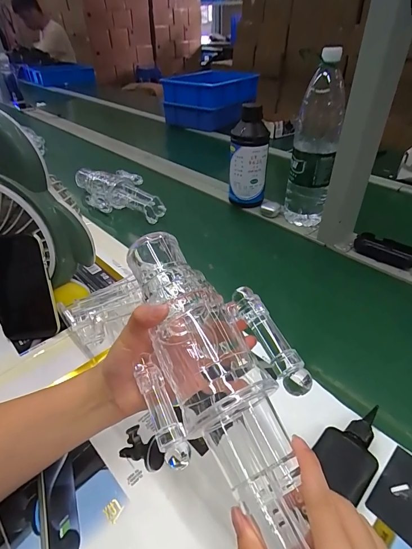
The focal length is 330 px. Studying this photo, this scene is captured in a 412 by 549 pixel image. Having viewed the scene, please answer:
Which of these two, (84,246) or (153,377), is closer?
(153,377)

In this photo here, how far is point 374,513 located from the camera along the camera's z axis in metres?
0.30

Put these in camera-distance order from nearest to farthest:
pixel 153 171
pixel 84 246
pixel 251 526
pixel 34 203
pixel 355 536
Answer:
pixel 355 536 → pixel 251 526 → pixel 34 203 → pixel 84 246 → pixel 153 171

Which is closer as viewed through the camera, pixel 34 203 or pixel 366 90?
pixel 34 203

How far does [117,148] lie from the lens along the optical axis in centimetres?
122.0

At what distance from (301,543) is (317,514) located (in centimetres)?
5.1

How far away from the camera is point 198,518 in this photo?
29.5 centimetres

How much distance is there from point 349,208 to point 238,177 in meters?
0.26

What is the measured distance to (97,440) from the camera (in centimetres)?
35.4

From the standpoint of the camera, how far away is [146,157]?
106.1cm

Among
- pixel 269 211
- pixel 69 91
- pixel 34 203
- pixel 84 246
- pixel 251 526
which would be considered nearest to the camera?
pixel 251 526

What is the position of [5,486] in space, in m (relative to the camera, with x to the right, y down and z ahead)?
(-0.183, 0.194, 0.299)

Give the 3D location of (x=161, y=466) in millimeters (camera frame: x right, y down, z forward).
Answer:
(-46, 197, 336)

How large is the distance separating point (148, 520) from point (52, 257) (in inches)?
13.69

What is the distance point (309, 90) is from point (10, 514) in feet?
2.37

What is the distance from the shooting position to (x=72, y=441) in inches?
12.04

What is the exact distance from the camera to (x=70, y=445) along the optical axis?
1.008 ft

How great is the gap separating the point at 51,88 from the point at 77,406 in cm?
269.2

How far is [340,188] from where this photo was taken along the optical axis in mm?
597

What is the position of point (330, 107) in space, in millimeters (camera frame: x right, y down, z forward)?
(226, -305, 594)

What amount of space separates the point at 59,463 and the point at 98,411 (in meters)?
0.10

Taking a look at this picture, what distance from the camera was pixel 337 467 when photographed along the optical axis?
0.33 m

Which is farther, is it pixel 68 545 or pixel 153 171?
pixel 153 171
